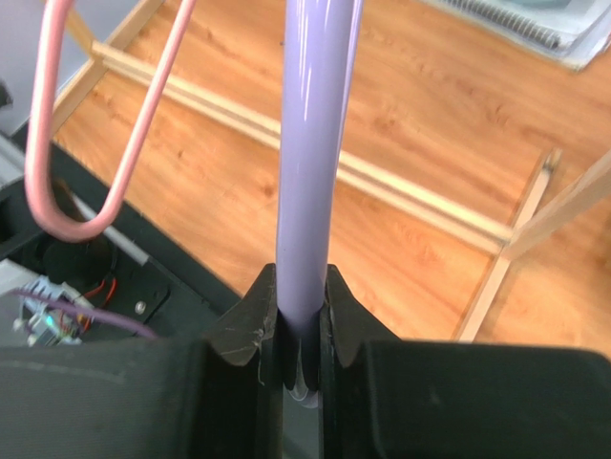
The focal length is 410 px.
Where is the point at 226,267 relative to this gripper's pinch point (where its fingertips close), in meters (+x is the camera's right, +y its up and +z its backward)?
(-0.089, -0.027, -0.325)

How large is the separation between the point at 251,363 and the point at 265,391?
1.9 centimetres

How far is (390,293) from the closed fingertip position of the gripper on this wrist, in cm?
31.4

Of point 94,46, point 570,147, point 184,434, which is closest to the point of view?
point 184,434

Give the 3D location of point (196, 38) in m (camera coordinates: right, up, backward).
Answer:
(-0.161, 0.280, -0.599)

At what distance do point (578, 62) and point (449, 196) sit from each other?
0.806 feet

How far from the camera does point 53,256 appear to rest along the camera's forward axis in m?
0.368

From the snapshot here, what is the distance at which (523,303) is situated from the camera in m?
0.426

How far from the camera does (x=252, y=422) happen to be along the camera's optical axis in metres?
0.062

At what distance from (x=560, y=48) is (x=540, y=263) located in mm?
280

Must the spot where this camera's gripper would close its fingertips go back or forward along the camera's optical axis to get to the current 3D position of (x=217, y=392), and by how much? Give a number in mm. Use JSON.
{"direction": "back", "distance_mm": 105}

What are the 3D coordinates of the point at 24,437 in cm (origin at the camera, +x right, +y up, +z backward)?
(-2.1, -1.5, -3.0)

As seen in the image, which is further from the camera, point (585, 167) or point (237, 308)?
point (585, 167)

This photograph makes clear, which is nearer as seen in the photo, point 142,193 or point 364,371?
point 364,371

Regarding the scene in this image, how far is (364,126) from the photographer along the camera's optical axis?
1.698 feet

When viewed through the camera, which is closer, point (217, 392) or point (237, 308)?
point (217, 392)

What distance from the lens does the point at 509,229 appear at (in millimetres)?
414

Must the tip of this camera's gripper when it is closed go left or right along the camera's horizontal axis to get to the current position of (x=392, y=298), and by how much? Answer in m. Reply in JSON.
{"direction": "right", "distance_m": 0.095}

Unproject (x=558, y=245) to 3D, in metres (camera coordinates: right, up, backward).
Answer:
(0.273, -0.017, -0.443)

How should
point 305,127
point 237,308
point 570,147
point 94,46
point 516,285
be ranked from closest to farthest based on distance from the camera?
point 305,127 → point 237,308 → point 516,285 → point 570,147 → point 94,46

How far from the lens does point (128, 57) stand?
0.544 m

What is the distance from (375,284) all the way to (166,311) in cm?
23.5

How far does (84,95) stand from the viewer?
1.906ft

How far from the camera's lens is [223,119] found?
1.726ft

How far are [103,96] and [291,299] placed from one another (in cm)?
59.8

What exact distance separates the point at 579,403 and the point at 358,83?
0.551 meters

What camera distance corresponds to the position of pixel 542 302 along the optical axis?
1.393ft
